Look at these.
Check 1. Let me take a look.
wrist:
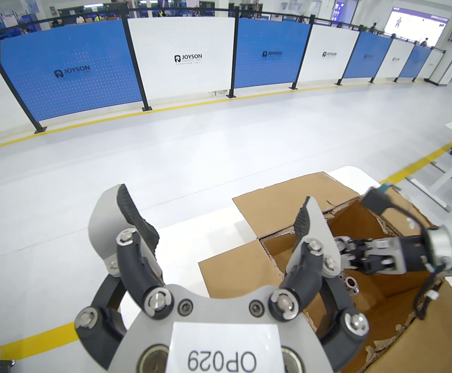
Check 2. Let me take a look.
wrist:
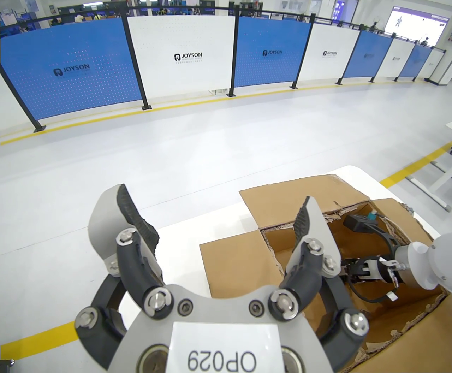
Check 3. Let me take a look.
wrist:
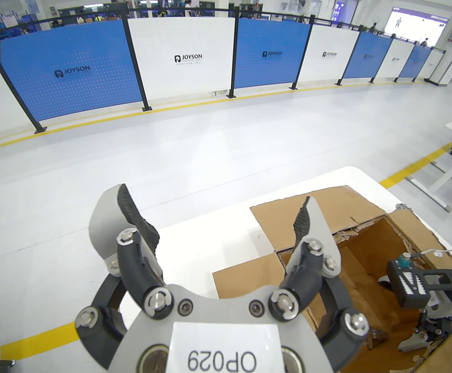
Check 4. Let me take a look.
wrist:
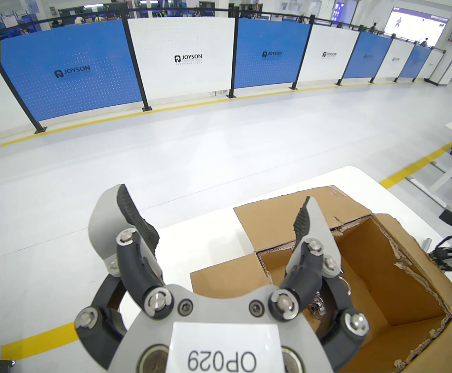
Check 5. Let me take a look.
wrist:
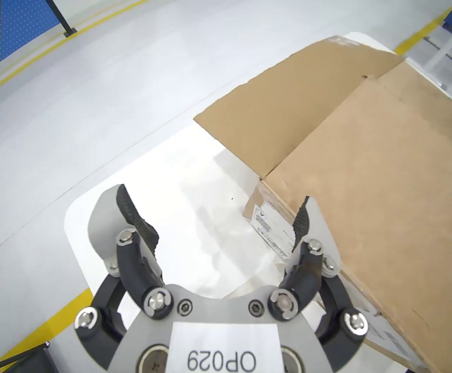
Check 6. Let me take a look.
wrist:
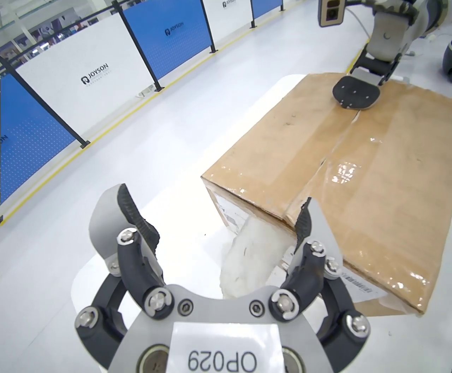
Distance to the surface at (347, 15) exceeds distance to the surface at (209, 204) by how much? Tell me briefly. By about 2.43 m.
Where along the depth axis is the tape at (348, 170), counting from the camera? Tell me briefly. 0.18 m from the camera.
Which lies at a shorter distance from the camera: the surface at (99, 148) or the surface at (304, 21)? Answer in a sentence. The closer one is the surface at (99, 148).
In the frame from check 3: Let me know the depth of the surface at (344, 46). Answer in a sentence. It's 3.06 m away.
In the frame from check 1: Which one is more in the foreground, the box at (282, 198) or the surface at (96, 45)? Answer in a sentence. That's the box at (282, 198).
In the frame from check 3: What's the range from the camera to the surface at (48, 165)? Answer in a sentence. It's 1.61 m away.
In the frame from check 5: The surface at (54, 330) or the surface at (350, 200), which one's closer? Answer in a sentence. Pretty sure it's the surface at (350, 200).
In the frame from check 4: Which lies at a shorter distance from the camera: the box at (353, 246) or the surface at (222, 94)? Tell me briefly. The box at (353, 246).
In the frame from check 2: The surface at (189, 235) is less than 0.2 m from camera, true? No
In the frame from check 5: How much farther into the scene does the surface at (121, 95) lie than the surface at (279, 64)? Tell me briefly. Around 1.06 m deeper.
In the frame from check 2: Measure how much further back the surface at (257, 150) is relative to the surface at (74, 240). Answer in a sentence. It's 0.74 m deeper.
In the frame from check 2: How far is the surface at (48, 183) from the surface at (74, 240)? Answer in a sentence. I'd say 0.74 m.
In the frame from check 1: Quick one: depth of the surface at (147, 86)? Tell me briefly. Close to 2.24 m.
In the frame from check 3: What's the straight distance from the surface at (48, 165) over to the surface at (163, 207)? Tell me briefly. Just about 1.39 m.
